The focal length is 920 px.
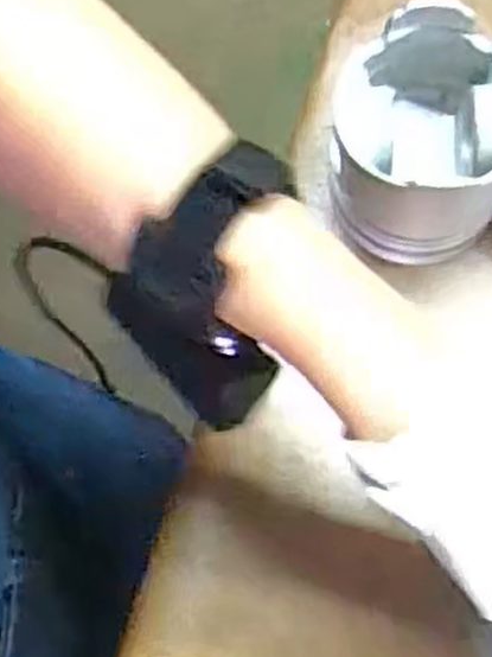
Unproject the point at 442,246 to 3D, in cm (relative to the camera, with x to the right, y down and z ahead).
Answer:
(9.9, -4.1, 46.2)

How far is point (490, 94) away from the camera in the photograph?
43.3 cm

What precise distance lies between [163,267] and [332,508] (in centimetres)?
20.0

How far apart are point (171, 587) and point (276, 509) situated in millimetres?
64

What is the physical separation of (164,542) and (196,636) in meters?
0.048

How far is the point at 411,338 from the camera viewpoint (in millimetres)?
285

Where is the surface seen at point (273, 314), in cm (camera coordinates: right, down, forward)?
(0.8, -0.4, 27.6)

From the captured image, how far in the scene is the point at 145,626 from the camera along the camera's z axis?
1.442 feet

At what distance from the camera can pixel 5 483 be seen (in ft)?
1.529

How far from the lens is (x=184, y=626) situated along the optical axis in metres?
0.438

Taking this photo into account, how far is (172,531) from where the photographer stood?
449mm

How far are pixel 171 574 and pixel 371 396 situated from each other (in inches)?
8.57

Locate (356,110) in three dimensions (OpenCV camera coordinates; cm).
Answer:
(5.2, -10.1, 43.4)

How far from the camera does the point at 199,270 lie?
0.290 m

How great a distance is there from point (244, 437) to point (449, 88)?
20.4 cm

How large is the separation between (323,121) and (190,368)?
221mm

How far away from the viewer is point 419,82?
1.537 ft

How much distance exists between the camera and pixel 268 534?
0.448 m
